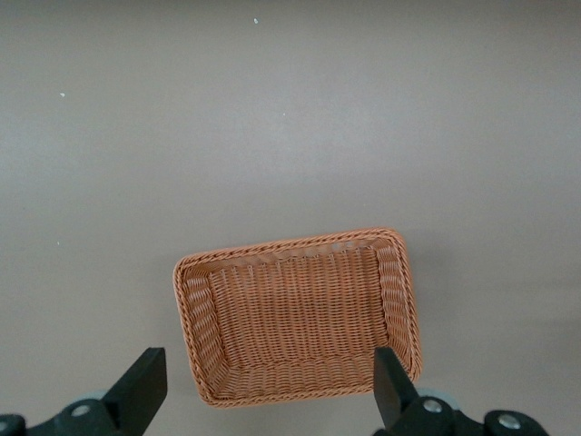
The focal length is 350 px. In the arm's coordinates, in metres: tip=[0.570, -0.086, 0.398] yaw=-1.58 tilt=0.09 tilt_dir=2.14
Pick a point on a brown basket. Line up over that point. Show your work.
Brown basket: pixel (287, 318)
Where the gripper would land: (305, 226)
Error right in the picture ≈ -0.031 m
Error up in the picture ≈ -0.148 m
Picture right, in the arm's axes = (cos(yaw), sin(yaw)) = (cos(-1.58), sin(-1.58)) = (-0.009, -1.000)
Picture up, in the arm's axes = (-sin(yaw), cos(yaw)) = (1.000, -0.009)
Move = error right * picture right + error up * picture up = -0.031 * (-0.009, -1.000) + (-0.148) * (1.000, -0.009) = (-0.148, 0.032) m
Target = tip + move = (0.570, -0.086) + (-0.148, 0.032) = (0.422, -0.054) m
Distance to move = sqrt((-0.148)^2 + 0.032^2) = 0.151 m
Lined up to begin with (within 0.02 m)? 0.151 >= 0.02, so no
